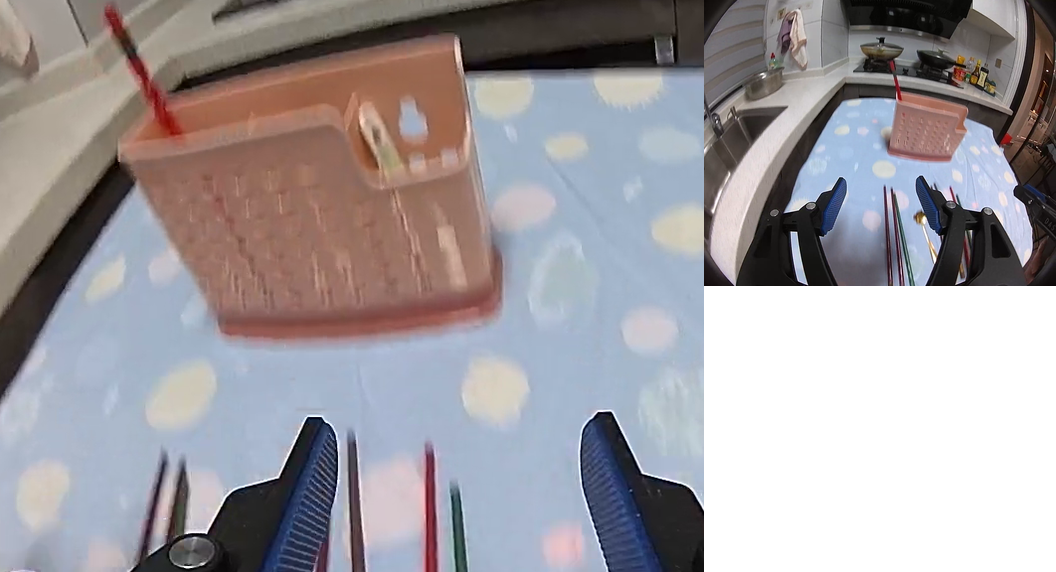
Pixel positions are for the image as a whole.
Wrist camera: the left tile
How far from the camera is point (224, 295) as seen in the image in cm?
38.0

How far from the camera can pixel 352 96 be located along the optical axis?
0.33 m

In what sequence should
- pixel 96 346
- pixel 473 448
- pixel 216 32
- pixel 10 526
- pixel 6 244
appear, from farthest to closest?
pixel 216 32, pixel 6 244, pixel 96 346, pixel 10 526, pixel 473 448

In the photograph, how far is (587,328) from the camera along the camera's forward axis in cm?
31.6

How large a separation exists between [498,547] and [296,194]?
7.59 inches

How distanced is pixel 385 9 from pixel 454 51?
0.49 metres

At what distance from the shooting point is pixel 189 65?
815mm

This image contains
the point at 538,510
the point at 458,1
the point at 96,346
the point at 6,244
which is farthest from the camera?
the point at 458,1

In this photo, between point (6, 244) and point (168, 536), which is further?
point (6, 244)

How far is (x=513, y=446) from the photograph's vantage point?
281mm

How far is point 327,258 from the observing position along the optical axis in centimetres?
33.3

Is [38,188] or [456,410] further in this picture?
[38,188]

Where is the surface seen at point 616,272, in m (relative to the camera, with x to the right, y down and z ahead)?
(0.154, -0.008, 0.338)

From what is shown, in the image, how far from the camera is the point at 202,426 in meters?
0.35

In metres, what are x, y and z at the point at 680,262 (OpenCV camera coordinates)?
(0.192, -0.014, 0.326)

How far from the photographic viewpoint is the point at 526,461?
0.27 meters

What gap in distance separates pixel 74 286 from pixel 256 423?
28.0 cm

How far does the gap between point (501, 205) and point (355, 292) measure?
0.14m

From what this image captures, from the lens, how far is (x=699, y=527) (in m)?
0.07

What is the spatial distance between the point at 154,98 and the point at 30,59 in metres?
0.69

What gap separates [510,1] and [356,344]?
54.4cm

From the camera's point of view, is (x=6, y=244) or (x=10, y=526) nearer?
(x=10, y=526)

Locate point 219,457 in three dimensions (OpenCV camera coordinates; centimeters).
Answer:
(-7.7, 9.5, 33.4)
